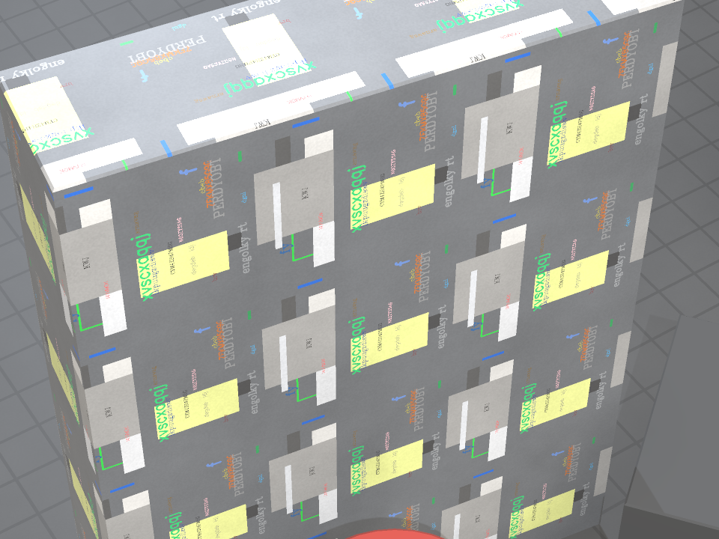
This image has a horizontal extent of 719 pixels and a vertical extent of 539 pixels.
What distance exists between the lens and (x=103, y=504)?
2.149 ft

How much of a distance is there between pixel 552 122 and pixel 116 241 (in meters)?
0.15

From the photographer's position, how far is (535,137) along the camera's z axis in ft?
2.03

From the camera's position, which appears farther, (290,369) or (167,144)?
(290,369)

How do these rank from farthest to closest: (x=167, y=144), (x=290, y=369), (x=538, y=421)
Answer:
(x=538, y=421)
(x=290, y=369)
(x=167, y=144)

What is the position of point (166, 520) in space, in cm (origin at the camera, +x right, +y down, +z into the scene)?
(-6.8, 8.8, 67.7)

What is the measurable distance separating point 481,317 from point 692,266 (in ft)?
0.87

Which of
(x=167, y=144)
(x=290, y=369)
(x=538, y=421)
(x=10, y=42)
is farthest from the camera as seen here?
(x=10, y=42)

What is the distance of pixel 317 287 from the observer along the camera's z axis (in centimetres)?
62.4

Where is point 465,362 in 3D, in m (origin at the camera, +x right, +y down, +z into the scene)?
(0.038, 0.033, 0.689)

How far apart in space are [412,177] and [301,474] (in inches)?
5.47

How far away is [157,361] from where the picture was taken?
0.61m

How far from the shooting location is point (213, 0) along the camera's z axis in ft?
3.43

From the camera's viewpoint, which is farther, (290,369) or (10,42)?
(10,42)

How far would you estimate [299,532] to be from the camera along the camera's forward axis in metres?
0.72

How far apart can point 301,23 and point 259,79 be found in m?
0.03

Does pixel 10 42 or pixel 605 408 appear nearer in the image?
pixel 605 408

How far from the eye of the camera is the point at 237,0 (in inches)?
41.17

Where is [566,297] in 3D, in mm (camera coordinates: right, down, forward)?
(74, 10, 688)

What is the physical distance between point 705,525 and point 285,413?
17.9 cm

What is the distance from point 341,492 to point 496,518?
0.288 feet

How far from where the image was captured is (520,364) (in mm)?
704

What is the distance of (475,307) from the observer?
0.67 metres
